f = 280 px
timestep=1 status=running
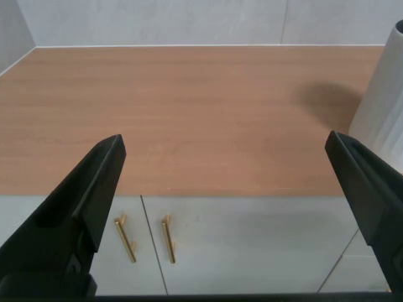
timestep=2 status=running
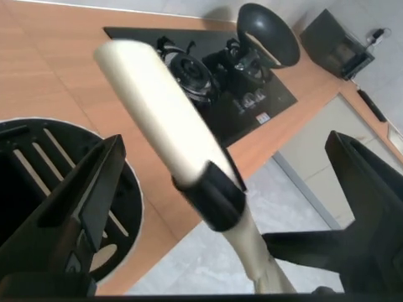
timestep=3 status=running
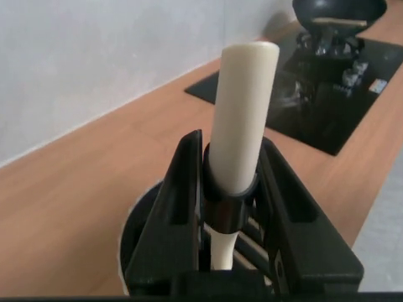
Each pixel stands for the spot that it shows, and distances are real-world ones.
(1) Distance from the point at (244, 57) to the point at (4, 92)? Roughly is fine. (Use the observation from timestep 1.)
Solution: 62 centimetres
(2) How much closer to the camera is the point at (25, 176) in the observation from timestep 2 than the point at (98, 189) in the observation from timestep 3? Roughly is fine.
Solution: 29 centimetres
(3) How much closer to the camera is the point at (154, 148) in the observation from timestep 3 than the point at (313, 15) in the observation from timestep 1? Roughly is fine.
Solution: 22 centimetres
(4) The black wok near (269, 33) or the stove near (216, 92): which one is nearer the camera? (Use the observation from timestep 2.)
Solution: The stove
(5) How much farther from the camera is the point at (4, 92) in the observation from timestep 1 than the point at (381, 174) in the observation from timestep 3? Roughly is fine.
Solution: 17 centimetres
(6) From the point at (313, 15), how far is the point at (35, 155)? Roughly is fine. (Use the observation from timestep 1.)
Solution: 81 centimetres
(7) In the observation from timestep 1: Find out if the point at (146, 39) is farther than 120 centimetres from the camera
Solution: No
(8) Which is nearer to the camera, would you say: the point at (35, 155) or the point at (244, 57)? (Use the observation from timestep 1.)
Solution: The point at (35, 155)
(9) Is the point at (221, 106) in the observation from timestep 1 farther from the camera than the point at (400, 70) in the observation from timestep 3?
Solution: No
